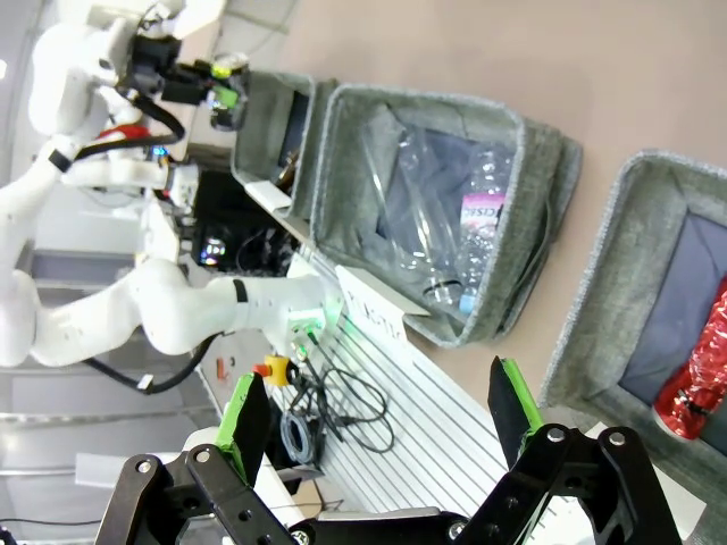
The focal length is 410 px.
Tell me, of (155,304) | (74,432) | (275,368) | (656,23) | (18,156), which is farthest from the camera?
(18,156)

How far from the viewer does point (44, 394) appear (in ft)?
9.639

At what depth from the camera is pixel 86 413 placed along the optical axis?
3072mm

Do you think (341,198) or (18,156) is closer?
(341,198)

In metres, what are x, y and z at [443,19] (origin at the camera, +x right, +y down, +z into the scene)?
(0.109, -0.357, 0.482)

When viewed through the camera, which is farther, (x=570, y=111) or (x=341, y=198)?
(x=341, y=198)

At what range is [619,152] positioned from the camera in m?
0.320

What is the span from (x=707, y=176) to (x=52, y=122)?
732 millimetres

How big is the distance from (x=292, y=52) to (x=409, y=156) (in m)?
0.496

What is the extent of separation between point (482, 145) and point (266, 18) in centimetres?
191.0

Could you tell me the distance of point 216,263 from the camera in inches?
97.60

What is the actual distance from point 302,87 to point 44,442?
3675 mm

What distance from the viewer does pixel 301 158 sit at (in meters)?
0.572

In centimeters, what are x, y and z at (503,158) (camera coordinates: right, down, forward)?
(15.0, -13.1, 41.4)

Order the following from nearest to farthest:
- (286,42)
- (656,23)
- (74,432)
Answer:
(656,23) < (286,42) < (74,432)

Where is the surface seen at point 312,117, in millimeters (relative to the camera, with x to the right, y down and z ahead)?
(-72, -231, 552)

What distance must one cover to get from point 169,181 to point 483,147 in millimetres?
1672

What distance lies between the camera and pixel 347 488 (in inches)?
33.39

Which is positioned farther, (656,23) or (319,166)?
(319,166)

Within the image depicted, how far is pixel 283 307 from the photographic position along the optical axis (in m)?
0.890

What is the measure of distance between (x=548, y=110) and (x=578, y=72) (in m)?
0.055

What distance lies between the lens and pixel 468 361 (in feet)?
1.496

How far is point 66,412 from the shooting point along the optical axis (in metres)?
2.951
